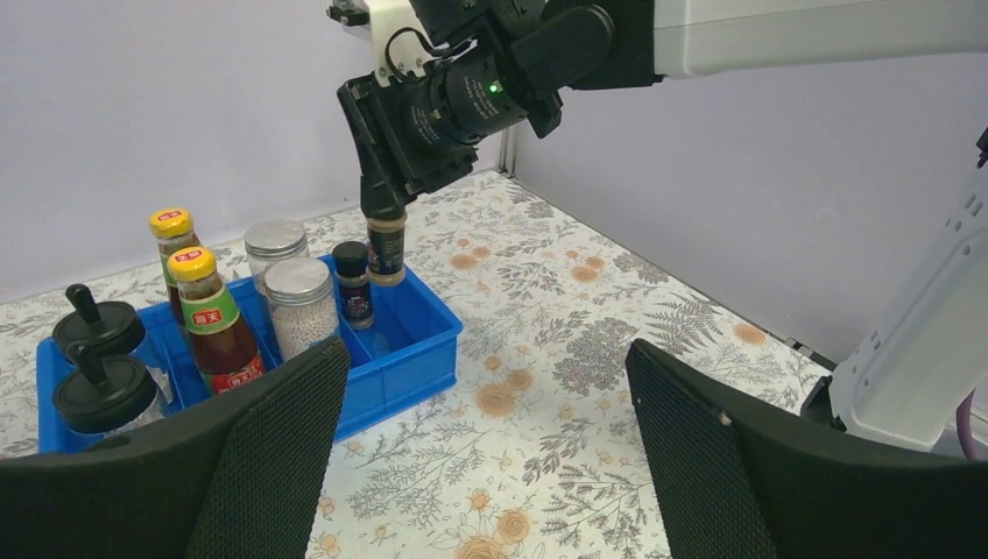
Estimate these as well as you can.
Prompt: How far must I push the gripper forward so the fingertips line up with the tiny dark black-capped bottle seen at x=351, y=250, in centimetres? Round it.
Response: 31

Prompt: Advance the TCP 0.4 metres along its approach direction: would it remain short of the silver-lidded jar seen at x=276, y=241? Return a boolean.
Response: False

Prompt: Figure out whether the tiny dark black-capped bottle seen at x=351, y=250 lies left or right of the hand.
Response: left

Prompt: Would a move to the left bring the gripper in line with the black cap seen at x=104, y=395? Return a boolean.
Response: True

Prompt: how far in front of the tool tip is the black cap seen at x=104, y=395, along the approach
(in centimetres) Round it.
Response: 10

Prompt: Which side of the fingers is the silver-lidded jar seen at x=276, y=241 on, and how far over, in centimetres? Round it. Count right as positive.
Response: -21

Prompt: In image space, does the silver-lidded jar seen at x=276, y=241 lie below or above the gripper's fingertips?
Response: Above

